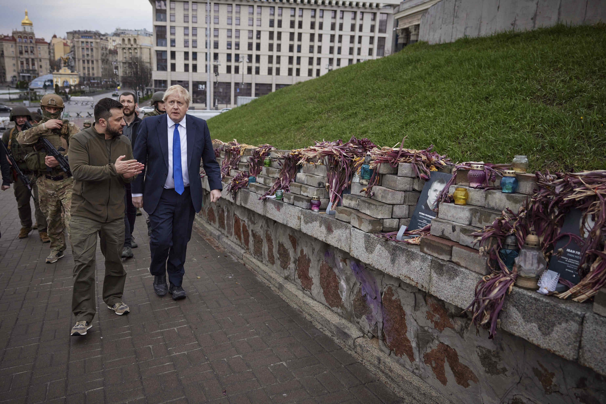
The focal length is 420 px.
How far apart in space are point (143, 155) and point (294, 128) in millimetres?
4697

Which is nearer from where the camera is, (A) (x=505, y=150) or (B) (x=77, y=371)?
(B) (x=77, y=371)

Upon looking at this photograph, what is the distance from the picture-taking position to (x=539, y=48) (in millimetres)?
6641

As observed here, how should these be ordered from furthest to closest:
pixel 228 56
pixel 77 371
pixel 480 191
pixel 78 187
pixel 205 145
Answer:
pixel 228 56, pixel 205 145, pixel 78 187, pixel 77 371, pixel 480 191

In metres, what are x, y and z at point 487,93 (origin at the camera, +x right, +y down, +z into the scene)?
(2.61, -1.54, 5.92)

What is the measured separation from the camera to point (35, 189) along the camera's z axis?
771 cm

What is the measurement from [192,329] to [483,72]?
586 centimetres

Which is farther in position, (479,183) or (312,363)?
(312,363)

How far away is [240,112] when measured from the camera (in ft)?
49.9

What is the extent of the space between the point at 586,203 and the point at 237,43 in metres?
83.8

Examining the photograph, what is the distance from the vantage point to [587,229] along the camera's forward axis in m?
2.24

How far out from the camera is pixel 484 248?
256 centimetres

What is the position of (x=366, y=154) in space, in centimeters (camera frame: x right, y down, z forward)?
(60, -45, 399)

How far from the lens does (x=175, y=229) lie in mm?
4773

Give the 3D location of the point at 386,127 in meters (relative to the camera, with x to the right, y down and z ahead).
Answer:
(1.24, -1.10, 6.23)

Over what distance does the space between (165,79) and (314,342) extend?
81.9 metres

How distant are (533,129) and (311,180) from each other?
7.87 ft

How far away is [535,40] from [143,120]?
6892 millimetres

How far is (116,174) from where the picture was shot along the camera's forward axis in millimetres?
4059

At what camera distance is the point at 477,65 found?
23.5 feet

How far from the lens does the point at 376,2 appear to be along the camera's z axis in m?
79.1

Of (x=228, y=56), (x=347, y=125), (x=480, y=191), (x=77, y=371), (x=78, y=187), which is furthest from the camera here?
(x=228, y=56)

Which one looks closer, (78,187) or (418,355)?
(418,355)
